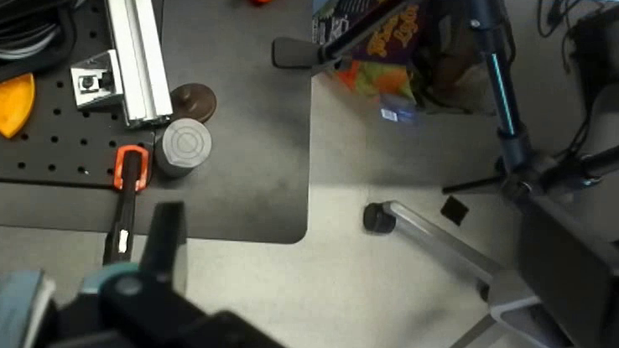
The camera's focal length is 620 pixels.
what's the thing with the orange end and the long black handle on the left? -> looks like a clamp
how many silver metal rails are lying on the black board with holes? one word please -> one
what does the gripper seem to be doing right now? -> hovering near the table's edge, holding nothing clear
Say which is more distant from the camera: point column 606, row 195 or point column 403, row 271. -> point column 403, row 271
Quick one: depth of the spot @ column 496, row 81? -> 484mm
What's the depth to point column 243, row 113? -> 594mm
Please tell me the depth of point column 573, row 18 as seen from the camera. -> 1644mm
